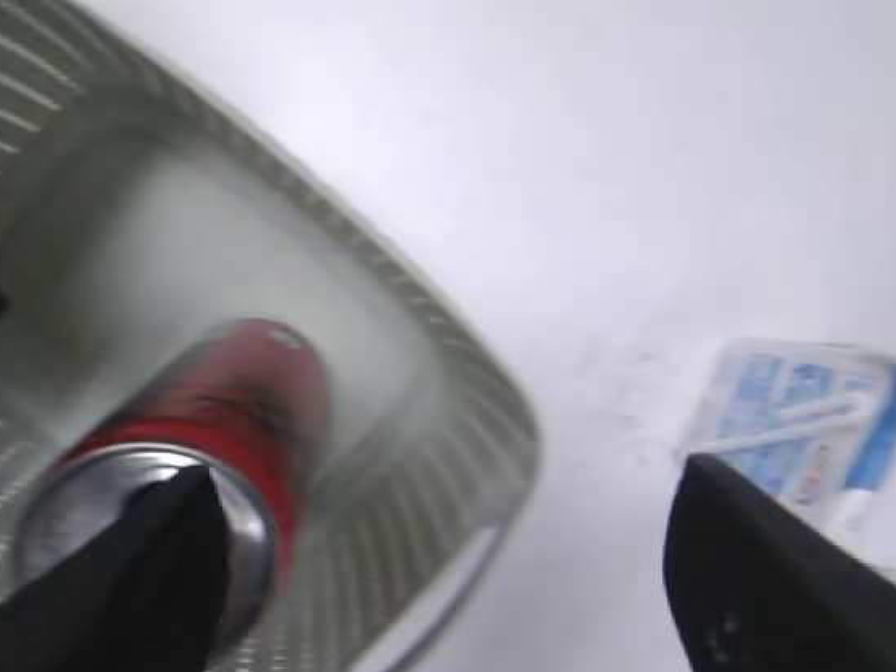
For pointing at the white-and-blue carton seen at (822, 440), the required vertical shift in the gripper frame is down.
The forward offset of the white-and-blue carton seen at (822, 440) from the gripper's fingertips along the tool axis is 11.3 centimetres.
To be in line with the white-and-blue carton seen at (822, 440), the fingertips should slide 11.7 centimetres to the right.
